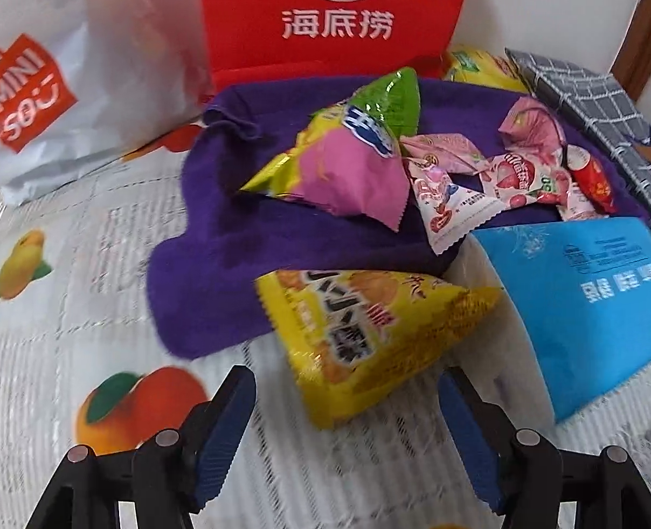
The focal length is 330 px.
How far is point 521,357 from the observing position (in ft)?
0.331

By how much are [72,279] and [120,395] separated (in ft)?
0.313

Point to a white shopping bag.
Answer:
[46,90]

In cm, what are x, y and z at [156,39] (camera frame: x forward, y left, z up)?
(20.9, 14.8, 19.6)

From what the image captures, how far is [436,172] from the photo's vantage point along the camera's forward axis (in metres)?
0.185

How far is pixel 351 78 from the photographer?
265 millimetres

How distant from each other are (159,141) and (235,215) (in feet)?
0.568

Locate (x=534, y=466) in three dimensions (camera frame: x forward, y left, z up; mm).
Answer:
(54, -48, -46)

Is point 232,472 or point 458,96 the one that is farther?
point 458,96

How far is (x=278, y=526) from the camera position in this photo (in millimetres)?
105

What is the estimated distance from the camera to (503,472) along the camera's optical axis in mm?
58

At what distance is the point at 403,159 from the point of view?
191mm

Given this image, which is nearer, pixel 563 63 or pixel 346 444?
pixel 346 444

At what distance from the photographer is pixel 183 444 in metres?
0.070

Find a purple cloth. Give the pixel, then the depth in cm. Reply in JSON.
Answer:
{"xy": [224, 257], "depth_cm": 13.9}

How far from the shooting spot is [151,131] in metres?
0.256

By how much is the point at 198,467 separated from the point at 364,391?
74mm

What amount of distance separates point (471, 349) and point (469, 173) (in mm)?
122

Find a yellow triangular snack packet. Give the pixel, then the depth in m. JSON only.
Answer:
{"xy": [369, 338], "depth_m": 0.117}
